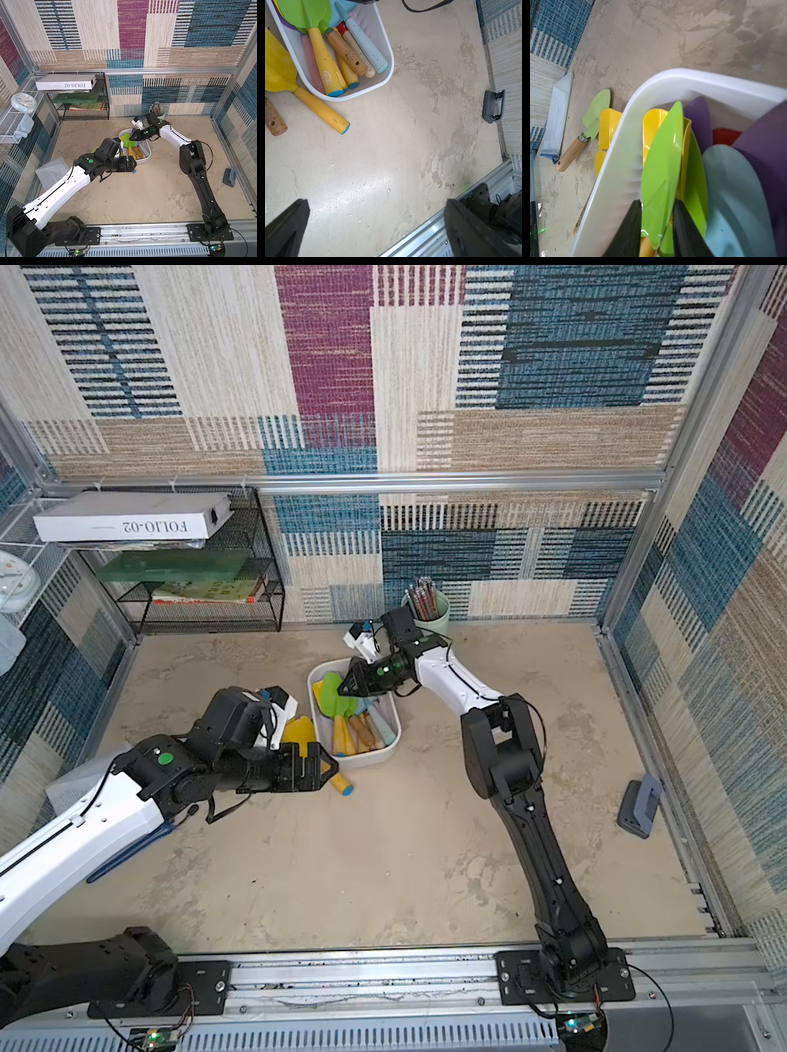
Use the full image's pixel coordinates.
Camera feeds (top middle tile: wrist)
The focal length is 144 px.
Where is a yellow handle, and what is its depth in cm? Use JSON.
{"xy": [321, 109], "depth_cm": 24.0}
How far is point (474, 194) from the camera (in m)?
0.445
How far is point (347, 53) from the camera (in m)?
0.235
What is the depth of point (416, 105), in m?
0.369
